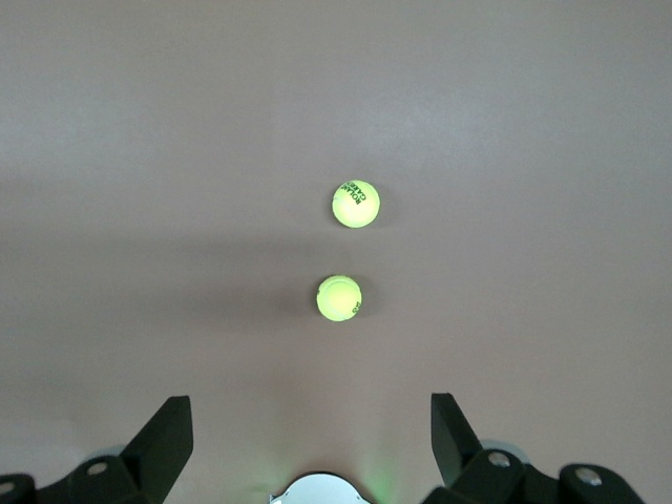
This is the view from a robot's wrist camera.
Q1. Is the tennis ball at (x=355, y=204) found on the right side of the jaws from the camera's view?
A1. Yes.

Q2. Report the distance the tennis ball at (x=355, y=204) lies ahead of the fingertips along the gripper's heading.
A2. I'd say 16.0 in.

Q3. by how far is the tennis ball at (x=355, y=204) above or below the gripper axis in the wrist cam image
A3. Shift 3.2 in up to line up.

